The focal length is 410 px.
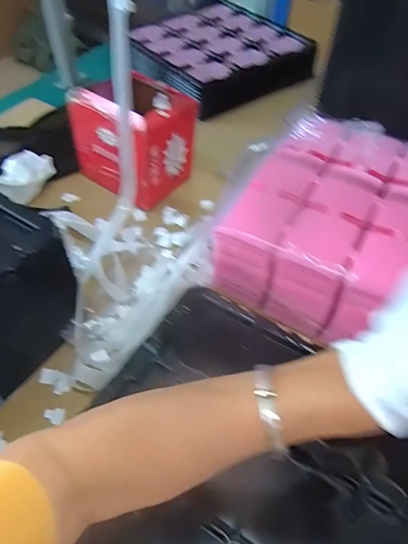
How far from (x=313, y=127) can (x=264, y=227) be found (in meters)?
0.184

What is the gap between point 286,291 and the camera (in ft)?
1.612

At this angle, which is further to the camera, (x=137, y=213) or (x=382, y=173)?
(x=137, y=213)

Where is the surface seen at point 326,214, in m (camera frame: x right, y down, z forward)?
(0.147, -0.069, 0.502)

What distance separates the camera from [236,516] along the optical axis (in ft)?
1.179

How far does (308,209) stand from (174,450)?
34.8cm

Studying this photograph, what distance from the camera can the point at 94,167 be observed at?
675 mm

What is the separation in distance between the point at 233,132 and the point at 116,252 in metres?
0.435

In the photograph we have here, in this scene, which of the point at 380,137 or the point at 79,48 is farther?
the point at 79,48

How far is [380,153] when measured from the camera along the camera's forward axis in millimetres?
565

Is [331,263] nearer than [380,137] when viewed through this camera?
Yes

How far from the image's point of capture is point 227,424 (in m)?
0.253

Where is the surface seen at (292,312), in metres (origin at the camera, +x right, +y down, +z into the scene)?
(0.110, 0.050, 0.512)

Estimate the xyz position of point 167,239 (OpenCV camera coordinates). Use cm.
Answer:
(-5.6, -5.0, 63.0)

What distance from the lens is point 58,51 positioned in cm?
85.0

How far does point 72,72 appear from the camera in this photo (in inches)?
35.39

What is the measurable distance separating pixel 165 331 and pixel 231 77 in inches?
22.03

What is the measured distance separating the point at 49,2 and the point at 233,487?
87.3cm

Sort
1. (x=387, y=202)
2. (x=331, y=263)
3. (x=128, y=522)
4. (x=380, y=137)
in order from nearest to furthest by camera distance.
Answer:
(x=128, y=522)
(x=331, y=263)
(x=387, y=202)
(x=380, y=137)

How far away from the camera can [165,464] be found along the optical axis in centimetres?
25.4

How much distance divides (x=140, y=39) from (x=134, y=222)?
1.527ft

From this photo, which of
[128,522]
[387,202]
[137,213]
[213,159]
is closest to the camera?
[128,522]

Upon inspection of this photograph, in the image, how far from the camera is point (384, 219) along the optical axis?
0.491 meters
